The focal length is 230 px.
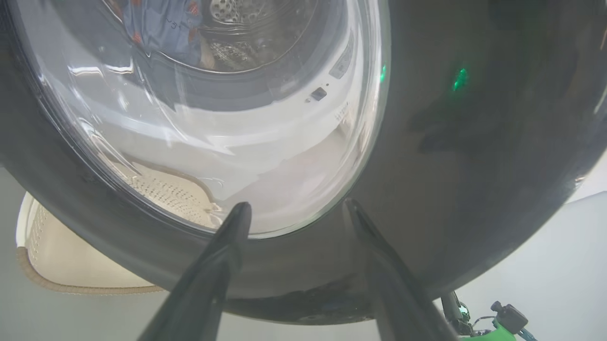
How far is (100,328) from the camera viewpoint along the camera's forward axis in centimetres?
38.0

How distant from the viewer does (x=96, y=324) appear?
0.379m

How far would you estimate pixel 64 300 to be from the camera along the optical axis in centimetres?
36.5
